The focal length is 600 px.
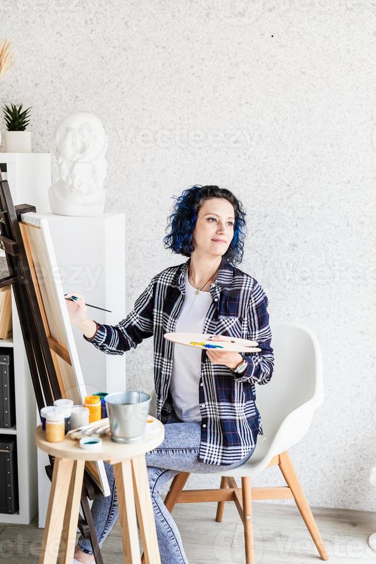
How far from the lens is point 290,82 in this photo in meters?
2.45

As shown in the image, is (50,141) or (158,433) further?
(50,141)

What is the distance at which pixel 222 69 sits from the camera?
97.6 inches

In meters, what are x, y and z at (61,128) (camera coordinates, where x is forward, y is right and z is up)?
(2.21, -0.47, 0.57)

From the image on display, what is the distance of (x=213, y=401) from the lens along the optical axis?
201cm

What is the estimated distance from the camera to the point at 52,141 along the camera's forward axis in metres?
2.58

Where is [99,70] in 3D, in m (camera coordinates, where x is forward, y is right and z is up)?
(2.56, -0.38, 0.90)

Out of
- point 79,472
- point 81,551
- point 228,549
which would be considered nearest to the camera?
point 79,472

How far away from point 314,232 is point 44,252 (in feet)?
4.42

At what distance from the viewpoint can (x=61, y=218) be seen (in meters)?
2.23

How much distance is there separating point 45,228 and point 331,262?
1416 millimetres

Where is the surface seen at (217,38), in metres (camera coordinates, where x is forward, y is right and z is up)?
(2.46, 0.12, 1.00)

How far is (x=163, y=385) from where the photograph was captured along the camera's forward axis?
213 centimetres

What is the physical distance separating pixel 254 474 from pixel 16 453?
3.55ft

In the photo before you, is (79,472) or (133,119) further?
(133,119)

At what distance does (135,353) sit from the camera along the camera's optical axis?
2715 millimetres

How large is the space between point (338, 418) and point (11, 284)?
1.60 meters

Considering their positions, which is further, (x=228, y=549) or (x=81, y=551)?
(x=228, y=549)

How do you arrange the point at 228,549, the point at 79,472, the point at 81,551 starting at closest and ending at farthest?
the point at 79,472, the point at 81,551, the point at 228,549

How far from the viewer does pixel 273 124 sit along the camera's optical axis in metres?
2.48

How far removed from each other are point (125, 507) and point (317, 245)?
1.48 m

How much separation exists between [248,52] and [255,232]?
74cm

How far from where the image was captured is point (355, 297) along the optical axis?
2537mm
